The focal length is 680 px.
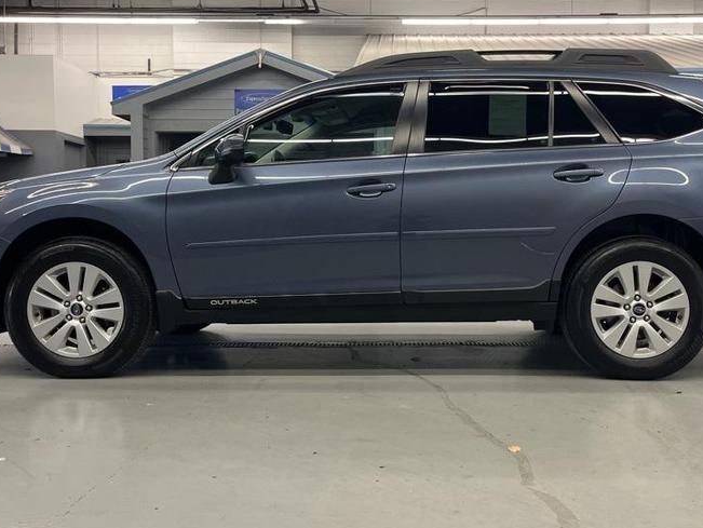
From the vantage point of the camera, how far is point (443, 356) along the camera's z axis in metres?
4.83

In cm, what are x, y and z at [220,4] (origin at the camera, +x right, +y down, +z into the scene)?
(-400, -796, 2088)

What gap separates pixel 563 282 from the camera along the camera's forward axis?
3.99 m

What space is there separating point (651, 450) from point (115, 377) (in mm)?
3093

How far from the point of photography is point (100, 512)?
96.3 inches

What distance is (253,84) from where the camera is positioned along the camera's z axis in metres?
12.6

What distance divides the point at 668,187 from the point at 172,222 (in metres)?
2.88

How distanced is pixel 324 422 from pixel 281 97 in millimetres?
1978

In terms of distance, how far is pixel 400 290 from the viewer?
3985 millimetres

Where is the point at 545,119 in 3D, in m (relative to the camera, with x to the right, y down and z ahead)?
(1.17, -0.87, 4.02)

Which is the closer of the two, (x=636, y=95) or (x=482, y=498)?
(x=482, y=498)

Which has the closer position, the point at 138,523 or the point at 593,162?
the point at 138,523

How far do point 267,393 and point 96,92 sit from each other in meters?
18.8

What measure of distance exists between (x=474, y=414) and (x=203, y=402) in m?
1.47

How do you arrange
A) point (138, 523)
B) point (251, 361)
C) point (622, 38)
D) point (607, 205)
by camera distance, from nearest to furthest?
point (138, 523), point (607, 205), point (251, 361), point (622, 38)

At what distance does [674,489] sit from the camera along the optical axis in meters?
2.53

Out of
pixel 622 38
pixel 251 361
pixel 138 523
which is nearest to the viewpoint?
pixel 138 523

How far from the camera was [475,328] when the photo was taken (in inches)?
235

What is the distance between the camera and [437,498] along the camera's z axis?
2.49 metres

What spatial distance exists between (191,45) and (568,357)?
19169mm

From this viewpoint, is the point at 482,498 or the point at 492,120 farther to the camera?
the point at 492,120

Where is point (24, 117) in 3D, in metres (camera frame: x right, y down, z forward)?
(-8.34, -3.76, 17.64)

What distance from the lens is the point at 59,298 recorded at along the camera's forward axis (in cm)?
410
